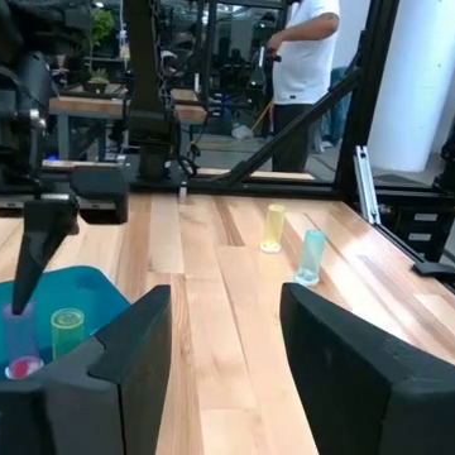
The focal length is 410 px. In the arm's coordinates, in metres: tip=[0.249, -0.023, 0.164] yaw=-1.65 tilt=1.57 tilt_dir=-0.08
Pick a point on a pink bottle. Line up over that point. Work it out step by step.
Pink bottle: pixel (20, 344)
Where the gripper would land: below the picture
Offset right in the picture ~ -0.121 m
Offset up in the picture ~ 0.141 m
Picture right, in the arm's axes = (cos(yaw), sin(yaw)) = (cos(-1.65), sin(-1.65)) = (-0.079, -0.997)
Picture up, in the arm's axes = (-sin(yaw), cos(yaw)) = (0.997, -0.079)
Move = offset right * picture right + offset up * picture up = -0.121 * (-0.079, -0.997) + 0.141 * (0.997, -0.079) = (0.150, 0.109) m
Goal = tip + move = (0.249, -0.023) + (0.150, 0.109) = (0.399, 0.086) m
Distance to move = sqrt(0.150**2 + 0.109**2) = 0.185 m
Already lined up (within 0.02 m)? 0.185 >= 0.02, so no
